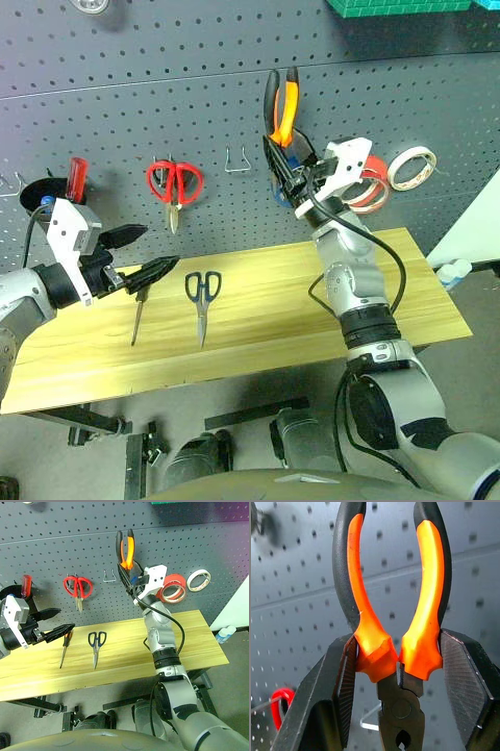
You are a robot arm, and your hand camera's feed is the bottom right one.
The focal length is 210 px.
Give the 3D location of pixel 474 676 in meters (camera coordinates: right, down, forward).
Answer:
(0.032, 0.016, 0.064)

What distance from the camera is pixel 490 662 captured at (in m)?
0.068

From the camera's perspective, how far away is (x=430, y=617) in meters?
0.088

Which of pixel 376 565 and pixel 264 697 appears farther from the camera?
pixel 264 697

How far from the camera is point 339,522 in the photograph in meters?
0.087

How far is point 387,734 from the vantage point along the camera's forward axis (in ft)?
0.300

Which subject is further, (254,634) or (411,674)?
(254,634)

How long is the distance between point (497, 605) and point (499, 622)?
0.015 metres

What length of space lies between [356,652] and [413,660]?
25 millimetres

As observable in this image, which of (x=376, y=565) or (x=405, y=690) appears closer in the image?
(x=405, y=690)

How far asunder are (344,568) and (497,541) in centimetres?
13.5

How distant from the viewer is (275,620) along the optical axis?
0.930ft

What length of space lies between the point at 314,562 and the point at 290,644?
0.116 meters

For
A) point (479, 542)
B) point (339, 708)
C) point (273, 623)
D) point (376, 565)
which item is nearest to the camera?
point (339, 708)

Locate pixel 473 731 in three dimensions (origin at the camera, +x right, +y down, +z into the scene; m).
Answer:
(0.032, 0.034, 0.065)

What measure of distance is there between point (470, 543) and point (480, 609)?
55mm

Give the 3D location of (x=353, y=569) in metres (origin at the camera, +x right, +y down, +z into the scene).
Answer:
(-0.009, -0.024, 0.086)

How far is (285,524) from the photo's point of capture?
0.797 ft

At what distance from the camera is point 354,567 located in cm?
8.7

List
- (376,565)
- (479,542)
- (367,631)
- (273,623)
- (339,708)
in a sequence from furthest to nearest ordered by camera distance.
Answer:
(273,623) > (376,565) > (479,542) > (367,631) > (339,708)

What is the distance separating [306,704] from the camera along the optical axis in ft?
0.199

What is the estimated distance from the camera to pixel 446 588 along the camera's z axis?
90mm

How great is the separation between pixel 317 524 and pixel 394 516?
3.52 inches
